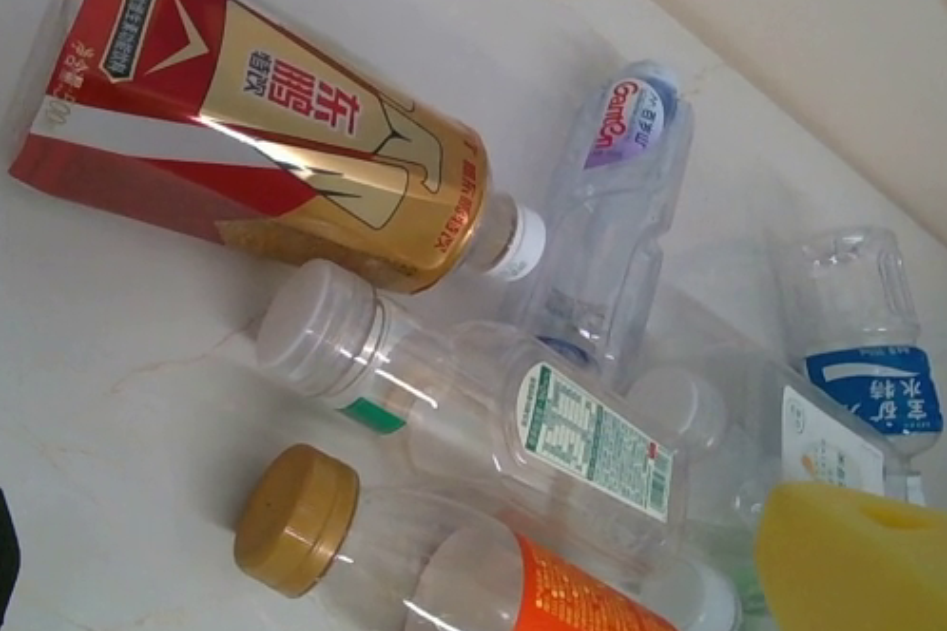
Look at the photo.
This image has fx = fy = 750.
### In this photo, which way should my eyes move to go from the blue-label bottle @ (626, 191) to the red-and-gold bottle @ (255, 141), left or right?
left

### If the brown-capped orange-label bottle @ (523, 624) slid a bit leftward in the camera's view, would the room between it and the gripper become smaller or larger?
smaller

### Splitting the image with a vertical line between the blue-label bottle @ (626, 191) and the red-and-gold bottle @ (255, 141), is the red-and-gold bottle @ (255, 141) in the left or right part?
left

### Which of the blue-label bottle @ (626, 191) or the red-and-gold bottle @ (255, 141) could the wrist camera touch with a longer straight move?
the blue-label bottle

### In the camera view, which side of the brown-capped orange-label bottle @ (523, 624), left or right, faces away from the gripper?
right

